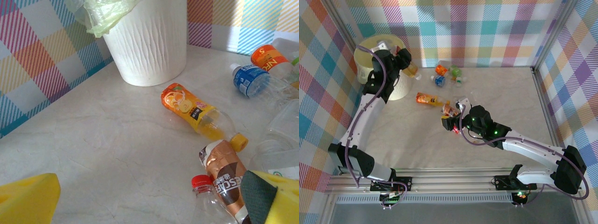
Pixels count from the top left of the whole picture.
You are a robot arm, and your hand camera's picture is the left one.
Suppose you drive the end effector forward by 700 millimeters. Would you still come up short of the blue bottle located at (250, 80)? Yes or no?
No
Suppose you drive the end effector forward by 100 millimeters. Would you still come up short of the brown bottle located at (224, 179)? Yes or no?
Yes
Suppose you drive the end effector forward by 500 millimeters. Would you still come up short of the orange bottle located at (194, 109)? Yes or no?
No
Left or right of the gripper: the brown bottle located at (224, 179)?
Right
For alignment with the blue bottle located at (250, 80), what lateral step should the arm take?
8.6 inches to the right
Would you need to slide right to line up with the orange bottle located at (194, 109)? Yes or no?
Yes
